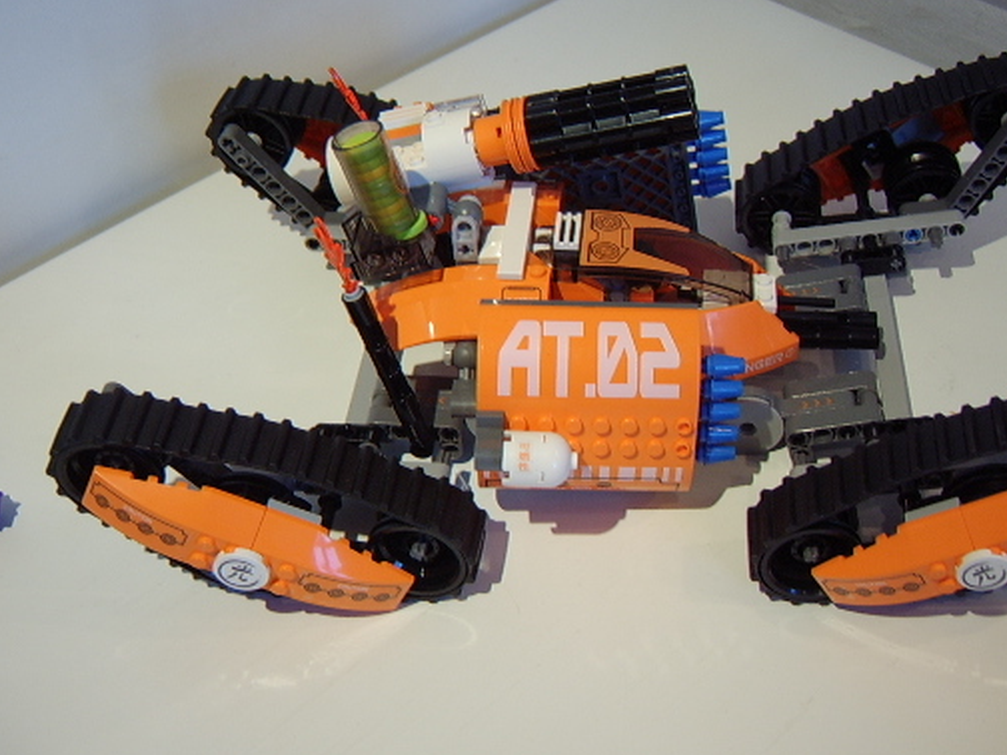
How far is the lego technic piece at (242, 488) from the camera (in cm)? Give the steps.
Edge pixels: (48, 452), (479, 562)
Real size: about 13.6 cm
Apparent size = sqrt((479 - 48)^2 + (562 - 452)^2) = 445 px
Focal length: about 1140 px
Depth = focal length * real size / apparent size = 1140 * 13.6 / 445 = 34.8 cm
